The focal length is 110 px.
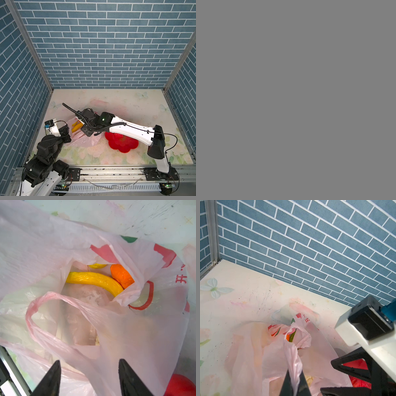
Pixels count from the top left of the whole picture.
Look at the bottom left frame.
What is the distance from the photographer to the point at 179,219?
1.165 ft

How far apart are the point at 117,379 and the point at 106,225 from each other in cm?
34.6

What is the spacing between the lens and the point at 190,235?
1.148 feet

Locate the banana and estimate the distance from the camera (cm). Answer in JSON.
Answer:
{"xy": [95, 280], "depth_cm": 27.1}

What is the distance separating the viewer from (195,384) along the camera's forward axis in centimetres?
28.0

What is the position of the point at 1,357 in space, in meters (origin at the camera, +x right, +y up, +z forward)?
(-0.227, -0.132, 0.235)

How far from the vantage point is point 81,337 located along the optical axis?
0.868ft

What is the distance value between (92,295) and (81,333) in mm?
94

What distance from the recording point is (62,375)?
0.186 meters

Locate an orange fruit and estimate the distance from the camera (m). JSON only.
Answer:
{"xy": [120, 275], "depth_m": 0.270}

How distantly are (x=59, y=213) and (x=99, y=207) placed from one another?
0.118 metres

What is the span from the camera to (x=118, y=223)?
332mm

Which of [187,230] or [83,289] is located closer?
[83,289]

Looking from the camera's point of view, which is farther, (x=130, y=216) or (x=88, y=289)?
(x=130, y=216)

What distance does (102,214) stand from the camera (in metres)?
0.331

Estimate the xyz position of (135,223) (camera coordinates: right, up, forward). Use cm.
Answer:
(10.5, 20.0, 33.7)

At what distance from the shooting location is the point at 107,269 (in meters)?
0.303

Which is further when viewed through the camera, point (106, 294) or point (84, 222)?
point (84, 222)

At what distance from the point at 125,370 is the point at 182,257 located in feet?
1.204
